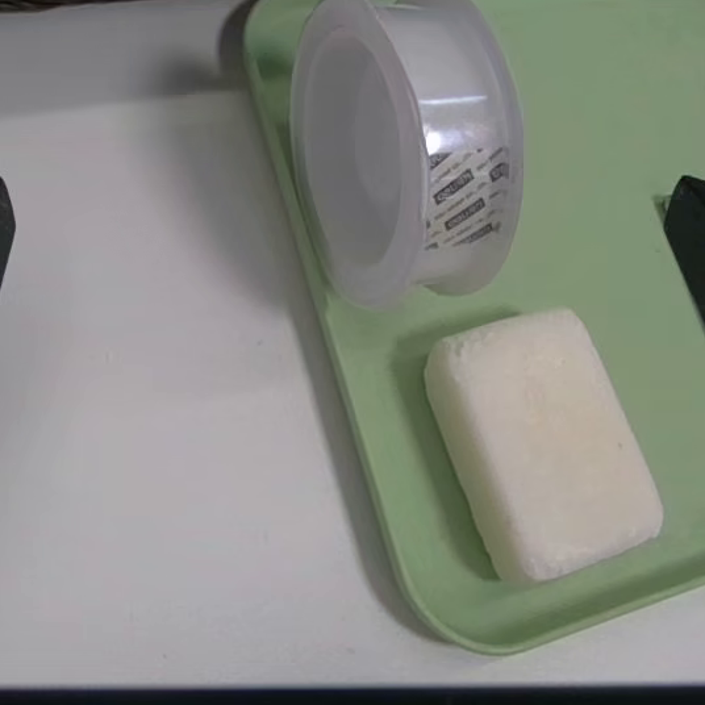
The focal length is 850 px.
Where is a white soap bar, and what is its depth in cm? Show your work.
Pixel: (554, 472)
Edge pixels: (496, 323), (588, 564)
Size in the image = sqrt((588 - 496)**2 + (564 - 323)**2) = 258 px
Physical size ~ 8.3 cm
Distance from the camera = focal length * physical size / size in the image = 850 * 8.3 / 258 = 27.3 cm
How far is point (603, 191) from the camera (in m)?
0.368
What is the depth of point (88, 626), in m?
0.263
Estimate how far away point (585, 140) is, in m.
0.377
